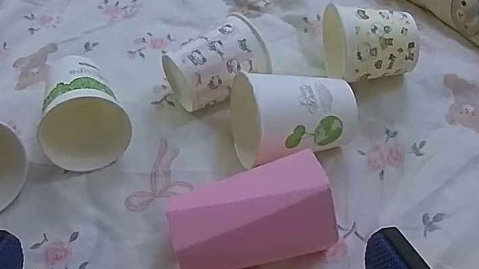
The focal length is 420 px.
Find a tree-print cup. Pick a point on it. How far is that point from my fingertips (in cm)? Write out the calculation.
Where the fingertips would meet: pixel (197, 229), depth: about 12.9 cm
Tree-print cup: pixel (85, 129), depth: about 30.3 cm
Ahead = object depth - fingertip depth = 30.3 - 12.9 = 17.4 cm
Right of the fingertips: about -8.2 cm
Down from the fingertips: about -2.5 cm
Straight-line distance = sqrt(ahead^2 + right^2 + down^2) = sqrt(17.4^2 + (-8.2)^2 + (-2.5)^2) = 19.4 cm
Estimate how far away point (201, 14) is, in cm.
45.0
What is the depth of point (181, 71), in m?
0.32
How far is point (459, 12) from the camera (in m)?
0.34
